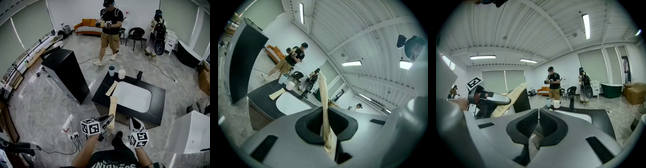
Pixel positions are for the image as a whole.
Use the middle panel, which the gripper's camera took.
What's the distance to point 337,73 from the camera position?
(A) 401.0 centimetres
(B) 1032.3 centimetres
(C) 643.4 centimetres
A
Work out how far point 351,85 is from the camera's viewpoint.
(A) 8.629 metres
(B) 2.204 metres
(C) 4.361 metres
C
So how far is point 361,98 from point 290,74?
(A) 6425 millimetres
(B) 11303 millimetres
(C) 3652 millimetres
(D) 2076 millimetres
A
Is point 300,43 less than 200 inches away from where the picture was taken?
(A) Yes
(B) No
A
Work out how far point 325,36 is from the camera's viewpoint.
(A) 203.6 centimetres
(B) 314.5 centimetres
A
